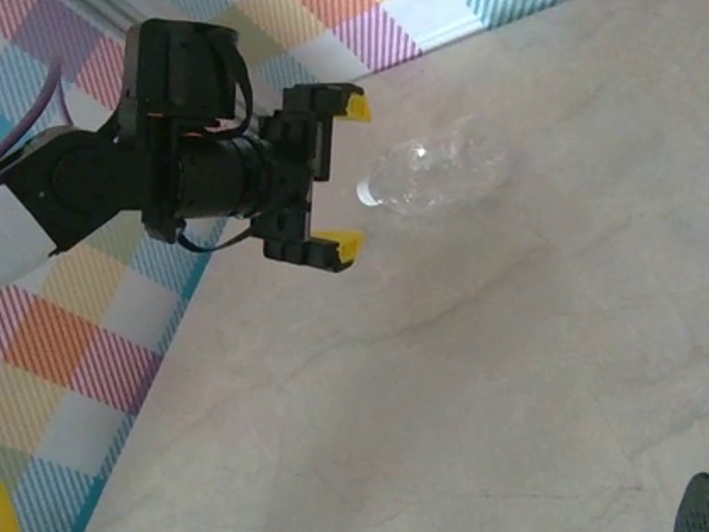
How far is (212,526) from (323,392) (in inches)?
6.42

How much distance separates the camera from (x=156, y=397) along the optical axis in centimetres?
80.3

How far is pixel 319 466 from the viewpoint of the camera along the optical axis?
0.543 metres

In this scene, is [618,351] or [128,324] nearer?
[618,351]

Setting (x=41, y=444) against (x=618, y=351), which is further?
(x=41, y=444)

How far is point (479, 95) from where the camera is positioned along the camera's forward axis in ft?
2.092

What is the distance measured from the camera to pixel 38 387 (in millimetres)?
799

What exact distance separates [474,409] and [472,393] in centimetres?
1.2

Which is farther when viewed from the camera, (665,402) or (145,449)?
(145,449)

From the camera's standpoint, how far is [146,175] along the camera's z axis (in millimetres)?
397

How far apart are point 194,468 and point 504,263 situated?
0.380 metres

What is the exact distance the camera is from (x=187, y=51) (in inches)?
16.12

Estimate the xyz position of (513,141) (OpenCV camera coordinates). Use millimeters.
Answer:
(135, -106, 571)

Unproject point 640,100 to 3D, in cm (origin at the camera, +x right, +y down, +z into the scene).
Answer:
(21.0, -12.2, 49.3)

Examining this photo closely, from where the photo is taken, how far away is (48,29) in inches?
32.48

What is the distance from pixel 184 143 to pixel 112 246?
50.0cm

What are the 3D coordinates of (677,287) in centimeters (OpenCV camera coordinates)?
(19.3, 1.3, 40.2)

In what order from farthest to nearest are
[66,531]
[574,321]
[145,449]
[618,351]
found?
[66,531] → [145,449] → [574,321] → [618,351]

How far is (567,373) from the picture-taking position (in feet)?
1.396

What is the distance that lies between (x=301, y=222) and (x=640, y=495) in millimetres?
285

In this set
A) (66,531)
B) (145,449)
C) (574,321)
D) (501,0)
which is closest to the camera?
(574,321)

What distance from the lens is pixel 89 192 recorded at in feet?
1.256

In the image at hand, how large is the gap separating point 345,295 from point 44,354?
0.418 metres
